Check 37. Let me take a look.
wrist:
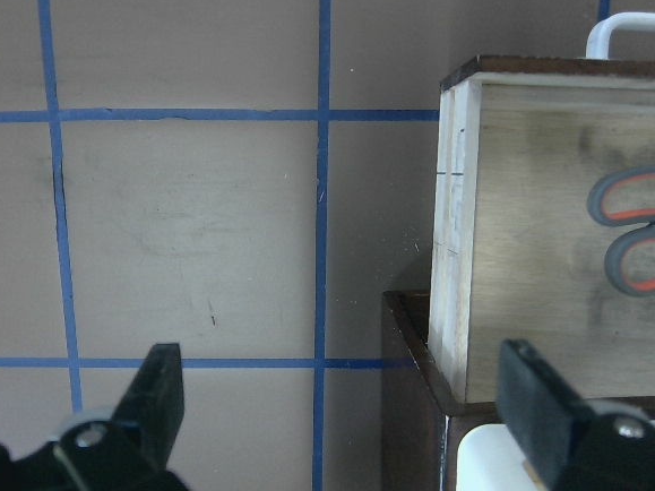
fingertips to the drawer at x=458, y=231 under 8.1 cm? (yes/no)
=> no
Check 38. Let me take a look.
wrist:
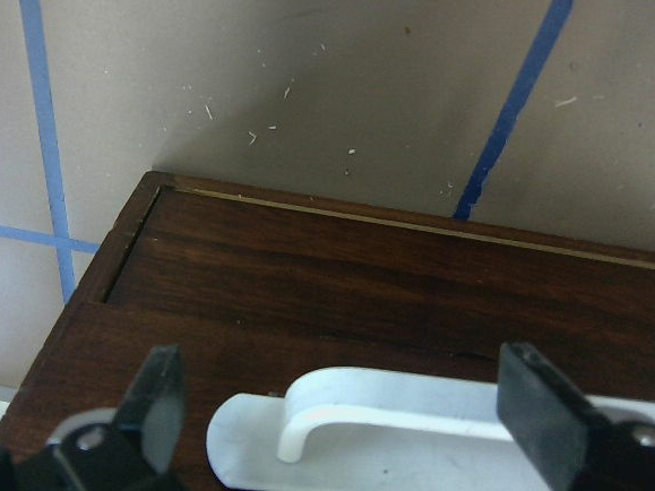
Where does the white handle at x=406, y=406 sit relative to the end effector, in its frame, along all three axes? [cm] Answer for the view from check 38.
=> right by 2.1 cm / down by 2.0 cm / forward by 0.0 cm
